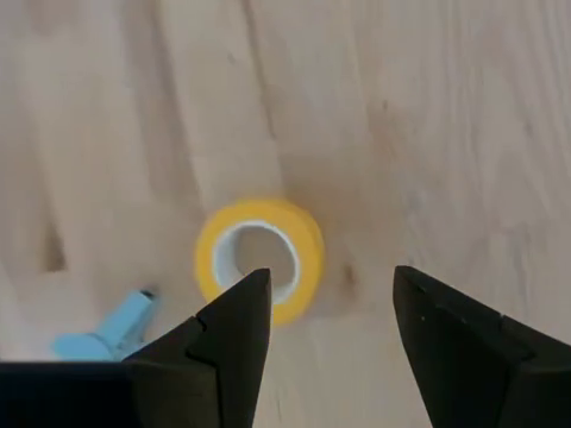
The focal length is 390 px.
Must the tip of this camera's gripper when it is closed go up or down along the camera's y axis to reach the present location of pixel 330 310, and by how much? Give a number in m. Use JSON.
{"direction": "down", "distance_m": 0.033}

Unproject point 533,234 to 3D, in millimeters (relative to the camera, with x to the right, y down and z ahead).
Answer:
(118, 10, 178)

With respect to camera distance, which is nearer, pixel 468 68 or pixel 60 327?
pixel 468 68

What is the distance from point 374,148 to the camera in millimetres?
188

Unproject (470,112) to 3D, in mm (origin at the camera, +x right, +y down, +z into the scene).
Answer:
(87, -48, 177)

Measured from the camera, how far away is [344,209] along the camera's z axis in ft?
0.64

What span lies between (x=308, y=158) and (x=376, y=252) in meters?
0.06

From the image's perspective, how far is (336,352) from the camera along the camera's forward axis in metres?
0.21

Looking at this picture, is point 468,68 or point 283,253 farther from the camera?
point 283,253

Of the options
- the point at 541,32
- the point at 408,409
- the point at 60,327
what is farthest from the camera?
the point at 60,327

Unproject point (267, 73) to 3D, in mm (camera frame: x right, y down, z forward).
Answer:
(-9, -71, 193)

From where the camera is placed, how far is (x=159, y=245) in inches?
8.63

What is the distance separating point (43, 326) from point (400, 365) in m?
0.22

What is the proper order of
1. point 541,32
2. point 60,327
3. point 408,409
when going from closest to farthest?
point 541,32, point 408,409, point 60,327

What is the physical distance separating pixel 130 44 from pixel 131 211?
0.09 meters

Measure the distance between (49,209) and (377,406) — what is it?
221 millimetres

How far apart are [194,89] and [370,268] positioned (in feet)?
0.43

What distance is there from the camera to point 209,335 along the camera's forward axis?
6.5 centimetres

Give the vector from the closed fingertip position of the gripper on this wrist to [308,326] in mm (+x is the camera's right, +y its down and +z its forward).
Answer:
(0, 42, 99)

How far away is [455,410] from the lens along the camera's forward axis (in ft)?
0.24

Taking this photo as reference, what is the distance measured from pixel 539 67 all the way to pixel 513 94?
0.01 metres

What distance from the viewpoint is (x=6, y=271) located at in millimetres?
244

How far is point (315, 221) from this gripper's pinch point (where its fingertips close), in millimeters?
91

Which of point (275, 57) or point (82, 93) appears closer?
point (275, 57)

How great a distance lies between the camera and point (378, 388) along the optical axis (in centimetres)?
20.4

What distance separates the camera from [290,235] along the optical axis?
0.581 feet

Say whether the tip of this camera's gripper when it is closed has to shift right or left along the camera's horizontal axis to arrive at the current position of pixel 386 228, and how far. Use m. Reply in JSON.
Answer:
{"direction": "right", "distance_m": 0.038}
